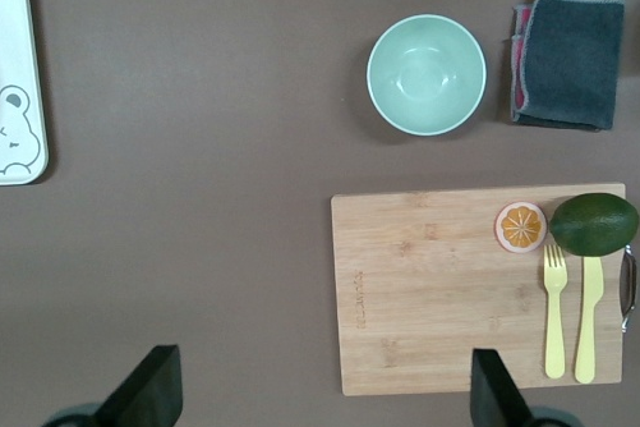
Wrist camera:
Query: is the cutting board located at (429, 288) left of the jaws
True or false?
Result: False
Query: the blue bowl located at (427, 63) less than 97 cm from the end effector fingertips
True or false?
Result: True
Query: distance from camera to the cutting board? Give it in centimetres.
Result: Roughly 56.6 cm
